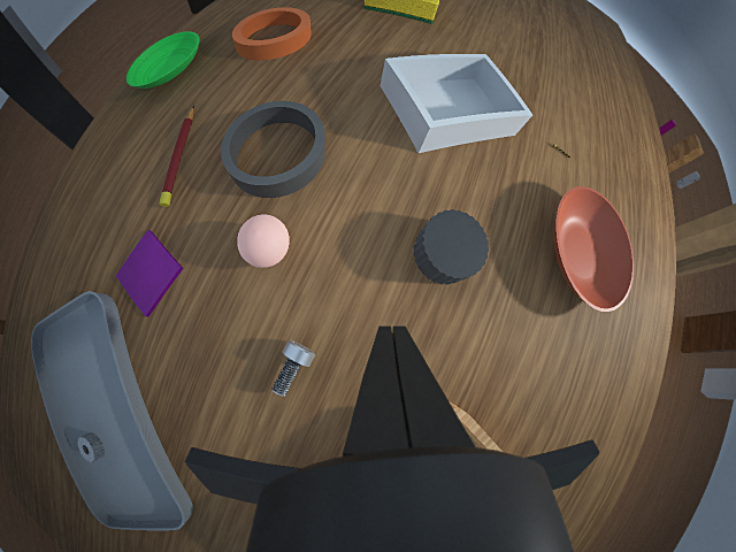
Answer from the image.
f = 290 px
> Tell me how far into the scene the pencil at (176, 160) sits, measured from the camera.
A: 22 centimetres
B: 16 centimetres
A: 22 centimetres
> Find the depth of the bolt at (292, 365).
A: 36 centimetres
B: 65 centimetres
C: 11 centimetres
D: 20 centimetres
D: 20 centimetres
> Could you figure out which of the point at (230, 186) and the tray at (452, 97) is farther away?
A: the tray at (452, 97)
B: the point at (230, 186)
A: the tray at (452, 97)
